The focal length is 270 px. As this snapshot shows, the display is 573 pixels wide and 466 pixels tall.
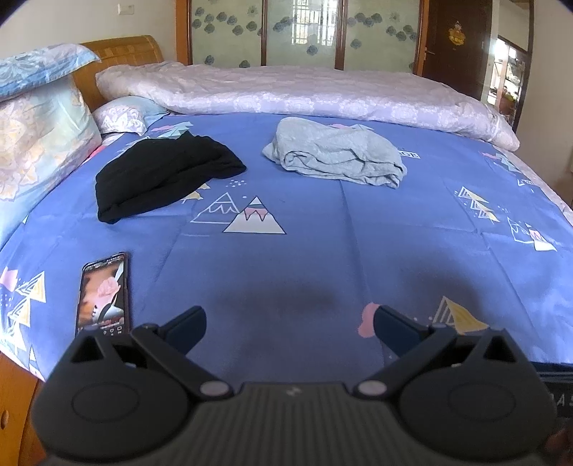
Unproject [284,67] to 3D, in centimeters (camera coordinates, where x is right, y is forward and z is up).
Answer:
(-6.2, 130.4, 104.7)

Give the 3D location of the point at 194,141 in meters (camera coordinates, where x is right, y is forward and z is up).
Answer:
(-0.219, 0.513, 0.226)

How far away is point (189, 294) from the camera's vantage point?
0.280m

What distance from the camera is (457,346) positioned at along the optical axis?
0.078 m

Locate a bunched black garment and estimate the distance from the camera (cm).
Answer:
[161, 176], 43.1 cm

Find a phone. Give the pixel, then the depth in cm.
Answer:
(104, 292), 25.5 cm

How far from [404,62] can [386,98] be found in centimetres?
148.5

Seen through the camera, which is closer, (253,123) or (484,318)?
(484,318)

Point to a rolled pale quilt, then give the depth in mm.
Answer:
(304, 93), 851 mm

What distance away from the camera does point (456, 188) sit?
50.7 cm

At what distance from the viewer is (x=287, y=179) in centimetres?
49.1

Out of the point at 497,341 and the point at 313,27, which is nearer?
the point at 497,341

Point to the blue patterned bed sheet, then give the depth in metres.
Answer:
(322, 251), 0.343 metres

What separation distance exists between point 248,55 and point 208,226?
2160mm

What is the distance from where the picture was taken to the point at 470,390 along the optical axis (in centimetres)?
4.9

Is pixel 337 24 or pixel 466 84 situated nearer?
pixel 337 24

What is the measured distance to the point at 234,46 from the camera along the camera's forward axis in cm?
174.7

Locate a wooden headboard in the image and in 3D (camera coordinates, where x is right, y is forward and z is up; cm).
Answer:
(121, 57), at (-97.0, 95.1, 105.1)

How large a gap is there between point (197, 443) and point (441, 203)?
526 millimetres

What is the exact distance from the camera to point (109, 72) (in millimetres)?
816

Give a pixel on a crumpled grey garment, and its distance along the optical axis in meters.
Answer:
[336, 155], 0.501 meters

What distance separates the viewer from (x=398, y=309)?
10.70 inches

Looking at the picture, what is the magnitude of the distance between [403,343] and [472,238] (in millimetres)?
371
